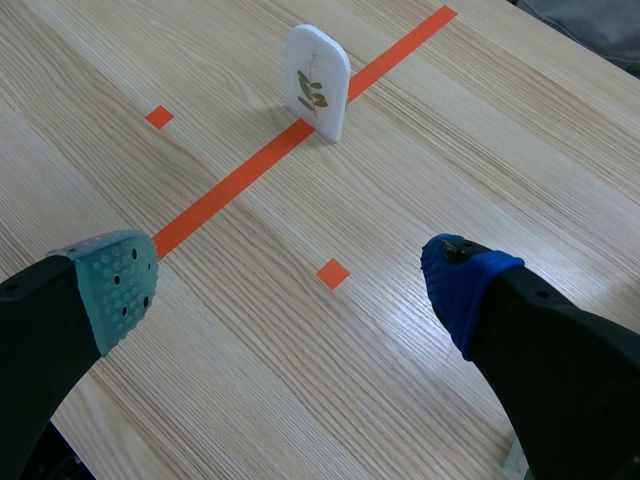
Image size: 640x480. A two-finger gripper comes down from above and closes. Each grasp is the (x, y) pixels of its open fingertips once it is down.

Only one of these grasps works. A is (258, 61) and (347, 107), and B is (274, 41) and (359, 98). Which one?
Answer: B

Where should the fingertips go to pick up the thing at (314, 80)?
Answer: [[277, 41], [357, 97]]

